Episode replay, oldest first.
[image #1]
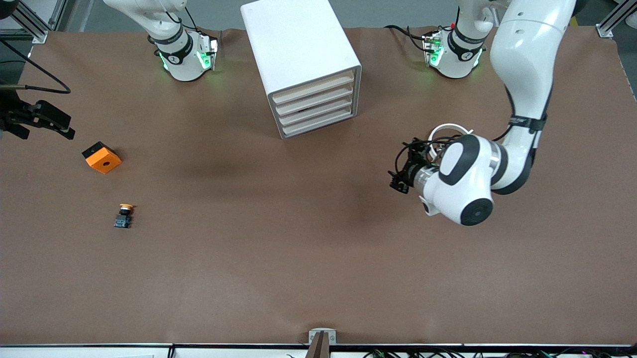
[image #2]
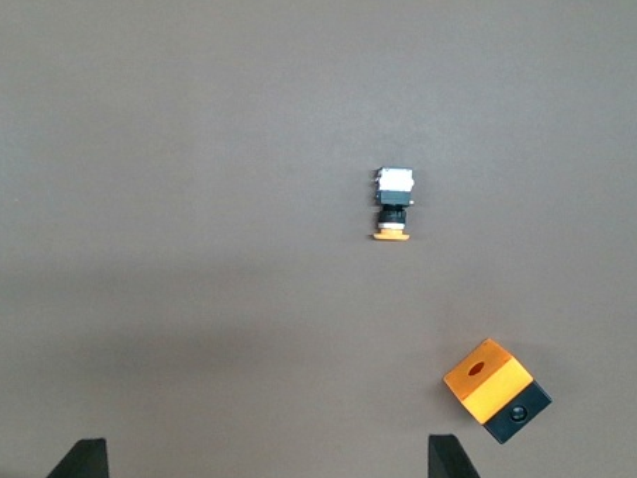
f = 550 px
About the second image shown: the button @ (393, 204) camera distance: 0.583 m
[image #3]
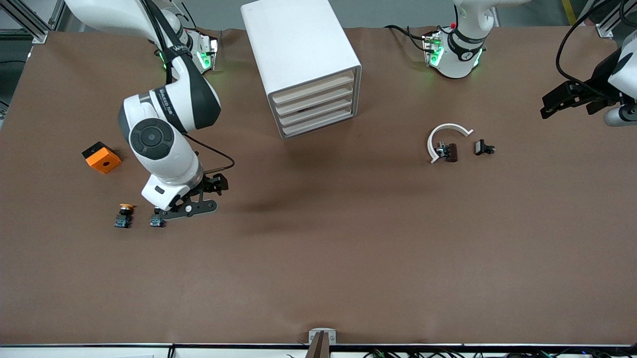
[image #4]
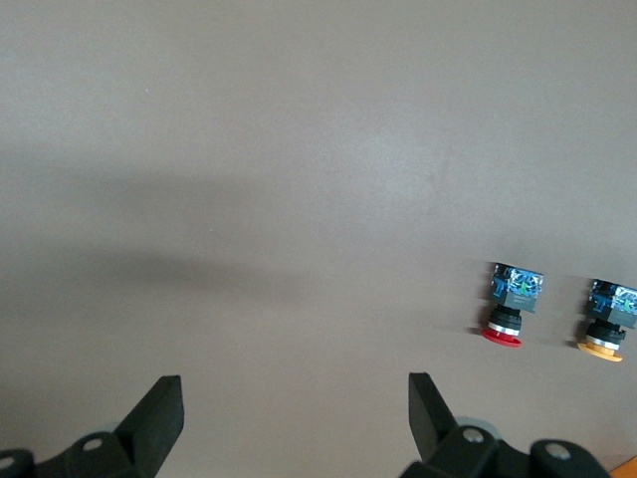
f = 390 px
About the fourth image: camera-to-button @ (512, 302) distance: 0.370 m
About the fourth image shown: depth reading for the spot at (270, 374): 0.378 m
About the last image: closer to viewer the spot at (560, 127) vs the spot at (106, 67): The spot at (106, 67)
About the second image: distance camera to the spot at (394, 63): 0.592 m
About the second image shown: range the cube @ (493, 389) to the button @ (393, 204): 0.218 m
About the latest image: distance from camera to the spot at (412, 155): 0.359 m
